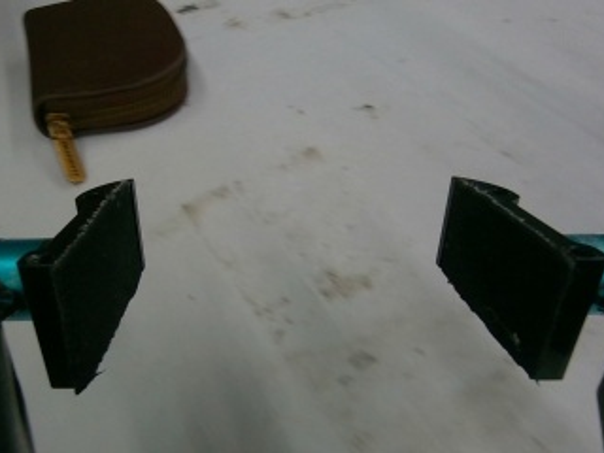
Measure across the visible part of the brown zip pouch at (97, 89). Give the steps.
Real span ≈ 7.7 cm
Opposite edges: (33, 95), (185, 81)
Span in the image = √((185 − 33)² + (95 − 81)²) = 153 px
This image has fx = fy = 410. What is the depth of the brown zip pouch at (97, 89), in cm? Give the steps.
Depth = focal length × real span / span in the image = 410 × 7.7 / 153 = 20.6 cm
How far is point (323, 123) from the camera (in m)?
0.223
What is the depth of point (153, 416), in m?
0.133
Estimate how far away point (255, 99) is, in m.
0.238
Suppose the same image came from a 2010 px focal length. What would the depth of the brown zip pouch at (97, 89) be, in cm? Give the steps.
Depth = focal length × real span / span in the image = 2010 × 7.7 / 153 = 101.2 cm
